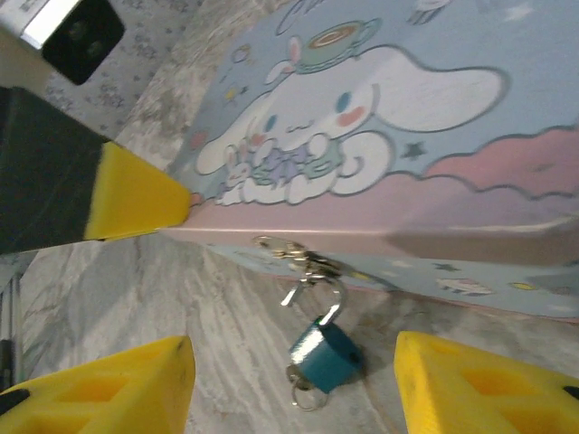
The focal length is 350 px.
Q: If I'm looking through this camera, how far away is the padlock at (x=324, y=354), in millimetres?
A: Its depth is about 139 millimetres.
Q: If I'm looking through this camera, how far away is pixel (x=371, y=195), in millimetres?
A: Its depth is about 89 millimetres.
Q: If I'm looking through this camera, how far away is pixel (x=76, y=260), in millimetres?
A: Its depth is about 452 millimetres.
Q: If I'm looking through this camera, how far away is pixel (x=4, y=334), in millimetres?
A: Its depth is about 507 millimetres.
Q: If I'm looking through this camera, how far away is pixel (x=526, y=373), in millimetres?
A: Its depth is about 67 millimetres.
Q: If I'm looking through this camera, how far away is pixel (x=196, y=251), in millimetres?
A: Its depth is about 274 millimetres.
